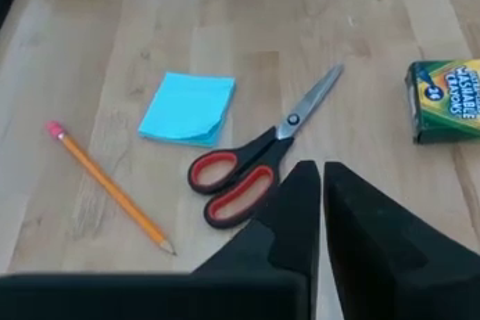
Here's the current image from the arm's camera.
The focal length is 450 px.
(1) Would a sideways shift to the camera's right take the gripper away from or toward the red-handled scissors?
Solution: Away from
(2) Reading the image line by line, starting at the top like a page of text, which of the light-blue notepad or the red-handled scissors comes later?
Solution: The red-handled scissors
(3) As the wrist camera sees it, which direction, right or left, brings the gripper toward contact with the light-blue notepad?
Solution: Left
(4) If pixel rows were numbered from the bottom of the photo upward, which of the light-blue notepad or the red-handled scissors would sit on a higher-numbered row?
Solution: The light-blue notepad
